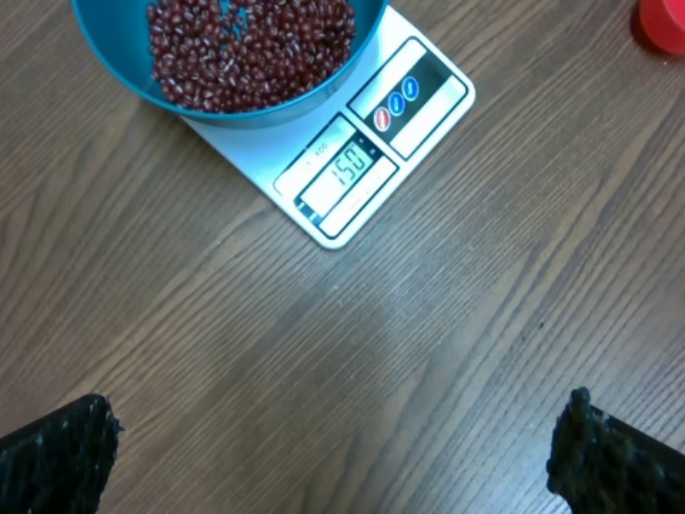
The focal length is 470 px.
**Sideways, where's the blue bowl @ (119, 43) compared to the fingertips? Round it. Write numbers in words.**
Twelve centimetres to the left.

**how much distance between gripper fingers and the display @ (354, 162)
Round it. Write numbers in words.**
Twenty-four centimetres.

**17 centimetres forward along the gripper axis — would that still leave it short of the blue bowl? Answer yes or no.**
Yes.

